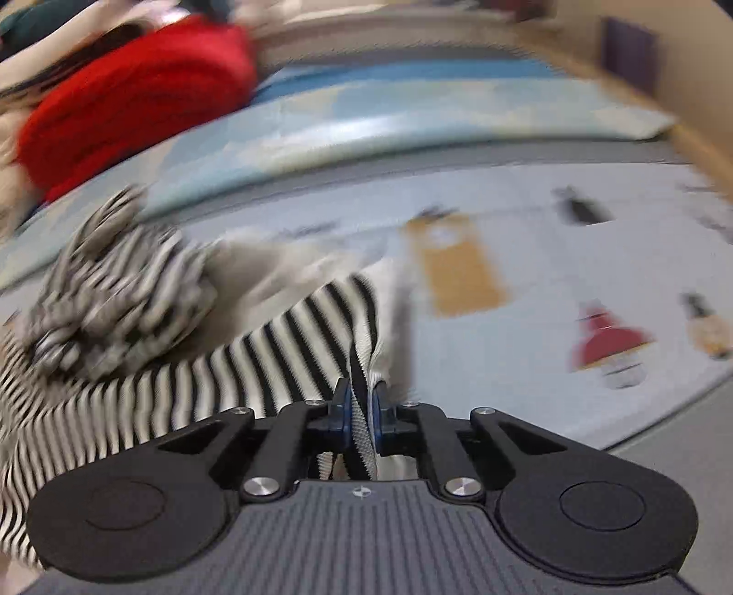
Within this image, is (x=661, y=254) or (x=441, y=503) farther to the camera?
(x=661, y=254)

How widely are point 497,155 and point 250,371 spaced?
390 millimetres

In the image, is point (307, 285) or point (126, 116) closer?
point (307, 285)

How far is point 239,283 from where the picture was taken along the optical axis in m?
0.25

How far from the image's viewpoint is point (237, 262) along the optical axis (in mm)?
247

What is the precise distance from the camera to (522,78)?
60.5 cm

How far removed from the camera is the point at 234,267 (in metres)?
0.25

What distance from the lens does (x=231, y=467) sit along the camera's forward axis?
69mm

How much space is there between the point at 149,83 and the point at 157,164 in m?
0.17

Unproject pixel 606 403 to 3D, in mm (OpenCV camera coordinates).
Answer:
(170, 67, 196)

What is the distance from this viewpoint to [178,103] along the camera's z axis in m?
0.49

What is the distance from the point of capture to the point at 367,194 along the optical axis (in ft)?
1.17

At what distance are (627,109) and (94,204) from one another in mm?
1078

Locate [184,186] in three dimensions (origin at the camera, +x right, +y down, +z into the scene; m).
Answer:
(-0.256, -0.171, 0.408)

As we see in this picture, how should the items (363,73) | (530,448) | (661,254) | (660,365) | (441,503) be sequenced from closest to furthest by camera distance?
(441,503), (530,448), (660,365), (661,254), (363,73)

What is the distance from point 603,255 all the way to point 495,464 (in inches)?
11.97

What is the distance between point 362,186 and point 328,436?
0.32 metres

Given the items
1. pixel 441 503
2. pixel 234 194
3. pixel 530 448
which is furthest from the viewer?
pixel 234 194

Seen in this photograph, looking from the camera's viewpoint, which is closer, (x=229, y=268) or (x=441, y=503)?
(x=441, y=503)

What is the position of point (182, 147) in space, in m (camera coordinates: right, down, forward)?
(-0.330, -0.289, 0.497)

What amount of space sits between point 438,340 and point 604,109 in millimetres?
671

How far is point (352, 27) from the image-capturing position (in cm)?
78.5

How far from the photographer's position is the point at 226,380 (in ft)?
0.62
